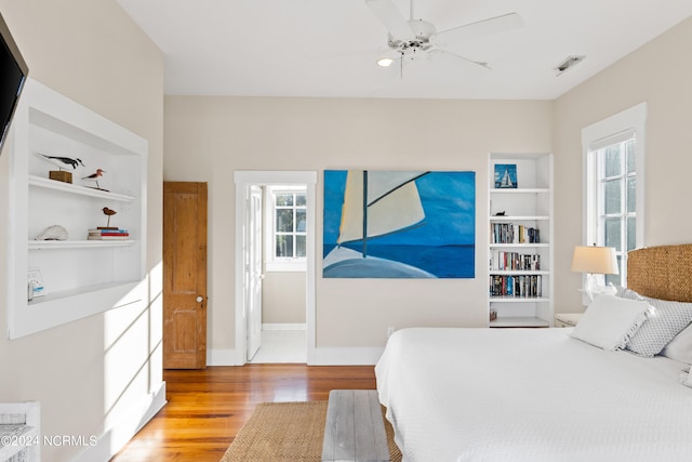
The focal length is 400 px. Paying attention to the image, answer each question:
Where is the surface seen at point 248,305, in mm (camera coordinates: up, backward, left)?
(-808, -4363, 1060)

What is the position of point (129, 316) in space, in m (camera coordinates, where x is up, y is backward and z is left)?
(-0.58, -2.72, 1.47)

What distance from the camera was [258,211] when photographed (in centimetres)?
493

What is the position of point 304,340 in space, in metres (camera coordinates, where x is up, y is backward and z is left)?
(-1.42, -5.22, 0.54)

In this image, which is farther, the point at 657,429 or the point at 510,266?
the point at 510,266

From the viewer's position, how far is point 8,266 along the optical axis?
1682 millimetres

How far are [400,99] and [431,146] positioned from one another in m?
0.60

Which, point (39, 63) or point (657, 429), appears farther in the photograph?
point (39, 63)

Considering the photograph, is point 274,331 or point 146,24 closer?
point 146,24

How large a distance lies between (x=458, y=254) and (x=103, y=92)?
3.42 meters

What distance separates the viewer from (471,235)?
429cm

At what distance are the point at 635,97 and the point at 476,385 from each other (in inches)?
108

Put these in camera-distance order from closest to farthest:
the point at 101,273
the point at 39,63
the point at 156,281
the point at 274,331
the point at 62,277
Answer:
1. the point at 39,63
2. the point at 62,277
3. the point at 101,273
4. the point at 156,281
5. the point at 274,331

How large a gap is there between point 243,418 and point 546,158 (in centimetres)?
399

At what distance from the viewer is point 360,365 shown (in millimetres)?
4238

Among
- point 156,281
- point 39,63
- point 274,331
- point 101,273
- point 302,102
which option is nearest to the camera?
point 39,63

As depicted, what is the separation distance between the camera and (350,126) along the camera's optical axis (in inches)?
169

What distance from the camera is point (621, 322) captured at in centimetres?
253

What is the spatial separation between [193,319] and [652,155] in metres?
4.26

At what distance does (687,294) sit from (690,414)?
1.38 meters

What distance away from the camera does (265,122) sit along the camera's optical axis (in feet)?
13.9

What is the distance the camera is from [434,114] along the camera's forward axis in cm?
432

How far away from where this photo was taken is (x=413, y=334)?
9.52 feet
